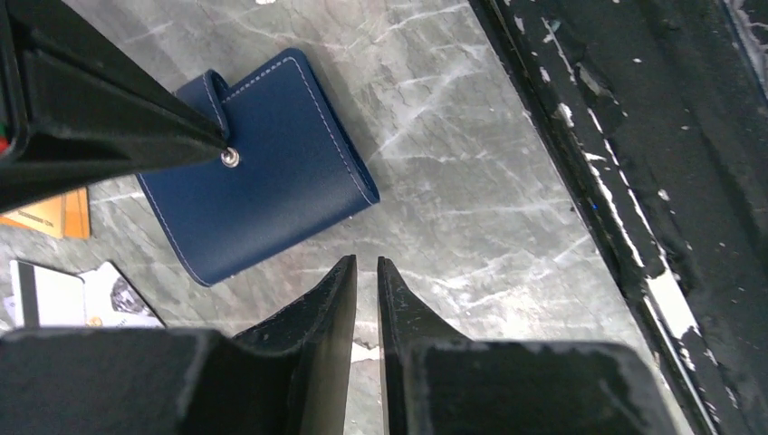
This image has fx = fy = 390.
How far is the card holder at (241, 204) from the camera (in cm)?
17.1
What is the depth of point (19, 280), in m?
0.244
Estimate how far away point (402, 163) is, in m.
0.177
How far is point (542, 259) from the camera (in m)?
0.174
